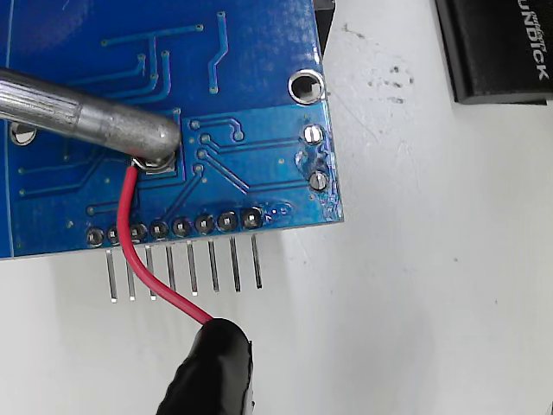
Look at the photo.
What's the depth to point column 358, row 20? 21.9 cm
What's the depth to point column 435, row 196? 21.3 cm
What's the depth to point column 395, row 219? 21.2 cm
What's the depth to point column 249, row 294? 20.9 cm
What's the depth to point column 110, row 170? 13.2 cm
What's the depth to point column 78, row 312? 20.6 cm
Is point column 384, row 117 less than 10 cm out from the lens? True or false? False
